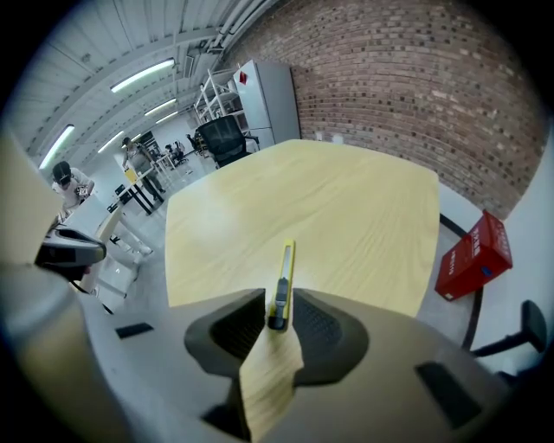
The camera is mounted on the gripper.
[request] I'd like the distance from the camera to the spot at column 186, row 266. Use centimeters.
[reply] About 16.5 centimeters from the camera.
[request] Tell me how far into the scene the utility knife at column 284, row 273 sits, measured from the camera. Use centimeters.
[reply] I'd say 13.4 centimeters.
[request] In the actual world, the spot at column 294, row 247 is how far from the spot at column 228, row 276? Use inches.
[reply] Around 3.5 inches, point to point.
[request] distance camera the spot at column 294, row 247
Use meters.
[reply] 0.157 meters, roughly.
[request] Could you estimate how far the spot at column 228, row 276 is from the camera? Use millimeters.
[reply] Around 145 millimeters.
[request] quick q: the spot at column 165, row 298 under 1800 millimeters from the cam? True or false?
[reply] True.
